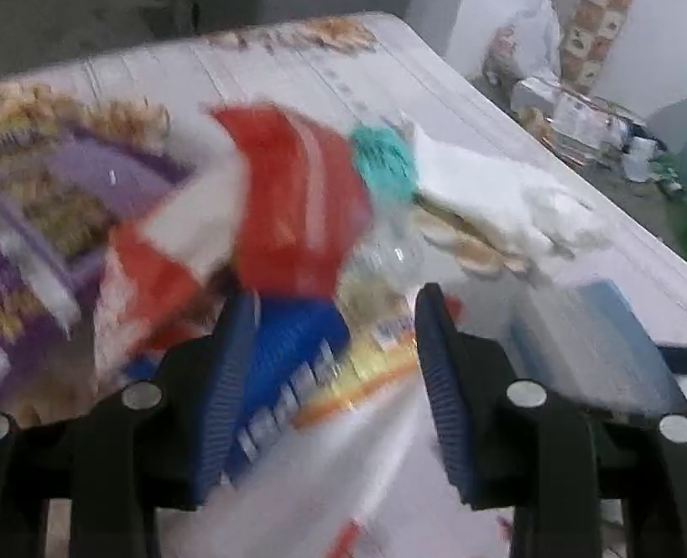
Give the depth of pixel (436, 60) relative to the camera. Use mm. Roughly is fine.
503
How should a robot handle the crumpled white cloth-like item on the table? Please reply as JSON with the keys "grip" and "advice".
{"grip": "gentle pinch on a raised fold", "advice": "Lift slowly so it doesn't drag nearby items along."}
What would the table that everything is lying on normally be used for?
It is normally used as a raised surface for putting things on, such as food or belongings.
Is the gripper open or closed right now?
It's open.
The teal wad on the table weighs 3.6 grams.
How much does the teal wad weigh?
3.6 grams
